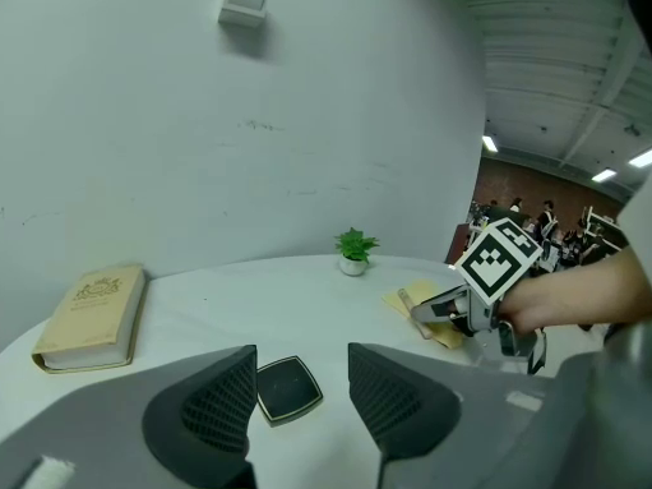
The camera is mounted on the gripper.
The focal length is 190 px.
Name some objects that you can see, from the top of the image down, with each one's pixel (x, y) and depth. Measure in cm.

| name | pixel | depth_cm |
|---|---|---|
| green potted plant | [354, 247] | 41.6 |
| yellow paper notepad | [445, 333] | 27.0 |
| black square coaster | [287, 390] | 18.3 |

